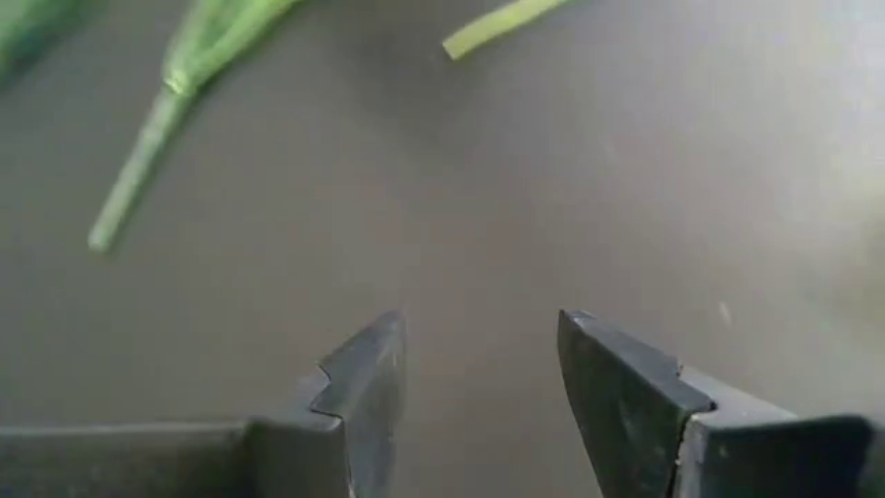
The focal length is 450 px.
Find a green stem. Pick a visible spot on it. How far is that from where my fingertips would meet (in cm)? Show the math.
Where the fingertips would meet: pixel (496, 325), depth ≈ 10.9 cm
Green stem: pixel (173, 103), depth ≈ 26.2 cm
Ahead = object depth − fingertip depth = 26.2 − 10.9 = 15.3 cm
Right of the fingertips ≈ -17.5 cm
Down from the fingertips ≈ -10.4 cm
Distance = √(ahead² + right² + down²) = √(15.3² + (-17.5)² + (-10.4)²) = 25.5 cm
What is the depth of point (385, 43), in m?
0.254
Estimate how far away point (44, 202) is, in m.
0.251
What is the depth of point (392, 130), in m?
0.234
